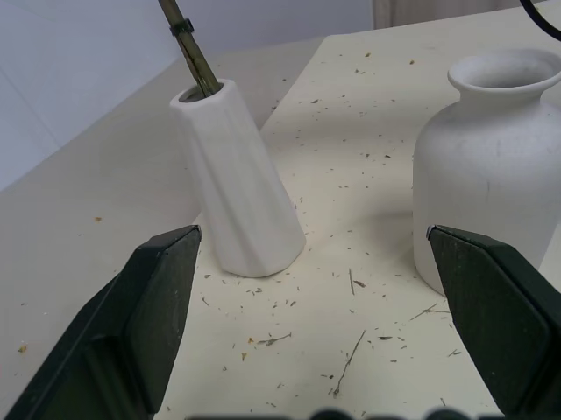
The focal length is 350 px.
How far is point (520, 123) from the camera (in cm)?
13.9
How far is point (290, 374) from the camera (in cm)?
18.7
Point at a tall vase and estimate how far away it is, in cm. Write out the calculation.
Position in the image: (258, 238)
Endpoints: (196, 193), (274, 167)
Size in the image = √((274 - 196)² + (193 - 167)²) = 82 px
Real size ≈ 5.1 cm
Depth = focal length × real size / size in the image = 350 × 5.1 / 82 = 21.8 cm
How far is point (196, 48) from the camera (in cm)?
18.4
